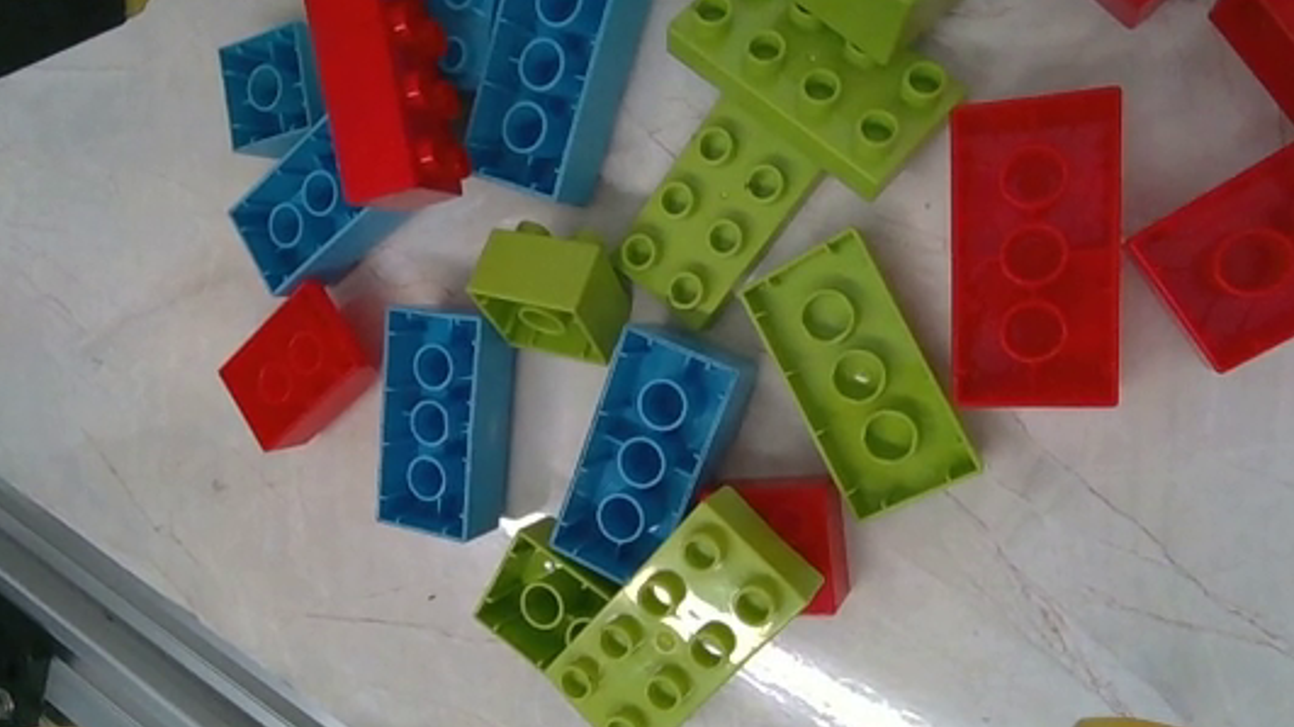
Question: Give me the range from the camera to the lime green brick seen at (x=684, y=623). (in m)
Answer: Estimated at 0.217 metres.

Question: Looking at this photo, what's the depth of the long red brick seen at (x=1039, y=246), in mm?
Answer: About 197 millimetres.

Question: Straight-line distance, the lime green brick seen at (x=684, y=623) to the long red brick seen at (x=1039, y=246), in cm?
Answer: Just about 11.1 centimetres.

